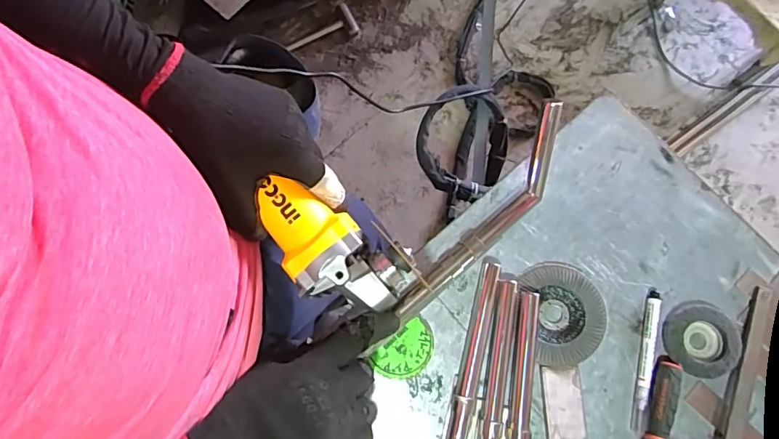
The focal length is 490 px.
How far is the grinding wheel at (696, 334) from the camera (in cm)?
47.2
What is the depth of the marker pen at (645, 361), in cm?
46.9
